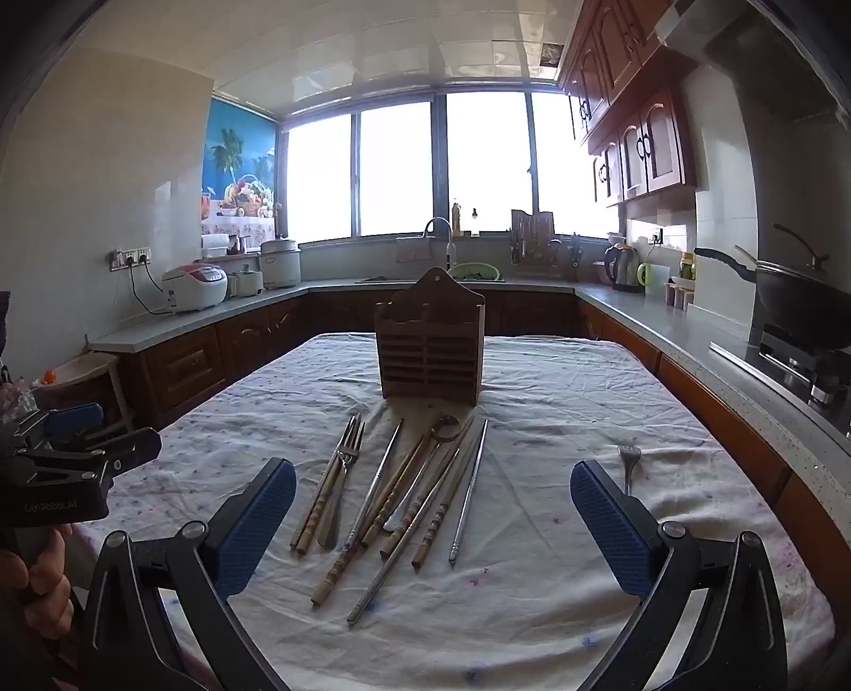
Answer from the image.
Question: Suppose the rice cooker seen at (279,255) gets bumped rightward in the photo. Does that move it toward the centre?
Answer: yes

Question: If this photo were printed on thin paper and viewed from the back against a light, which side would the rice cooker be on, right or left?
Answer: right

